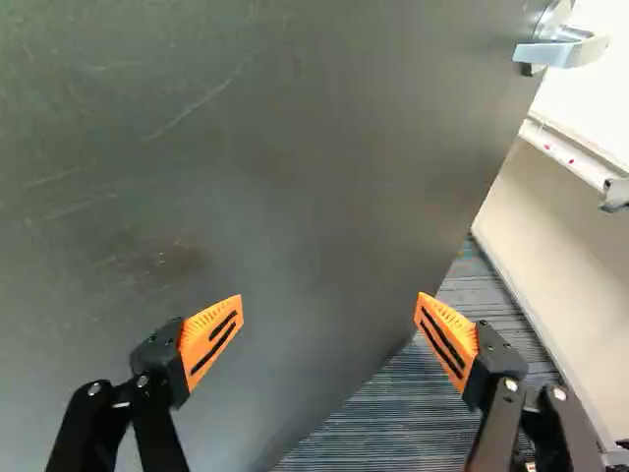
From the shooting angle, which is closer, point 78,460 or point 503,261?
point 78,460

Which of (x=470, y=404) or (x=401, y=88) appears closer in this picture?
(x=470, y=404)

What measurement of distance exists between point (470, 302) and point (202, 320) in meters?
1.30

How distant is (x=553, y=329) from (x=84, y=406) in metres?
1.37

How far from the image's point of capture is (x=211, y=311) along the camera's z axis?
0.15 m

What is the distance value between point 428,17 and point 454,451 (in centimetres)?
112.9

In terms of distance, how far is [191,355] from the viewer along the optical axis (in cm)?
12.5

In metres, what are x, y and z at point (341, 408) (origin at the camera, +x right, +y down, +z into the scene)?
(0.070, 0.616, 0.887)

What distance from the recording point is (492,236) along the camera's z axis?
1.29 m

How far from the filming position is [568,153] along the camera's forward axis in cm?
74.0

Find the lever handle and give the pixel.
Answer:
(561, 52)

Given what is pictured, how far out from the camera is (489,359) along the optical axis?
0.361 ft

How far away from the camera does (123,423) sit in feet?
0.35

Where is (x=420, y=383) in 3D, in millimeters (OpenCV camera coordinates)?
(387, 542, 927)

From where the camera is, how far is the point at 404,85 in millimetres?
212

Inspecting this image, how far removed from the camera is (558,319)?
0.92 m

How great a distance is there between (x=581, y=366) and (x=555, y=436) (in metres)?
1.21
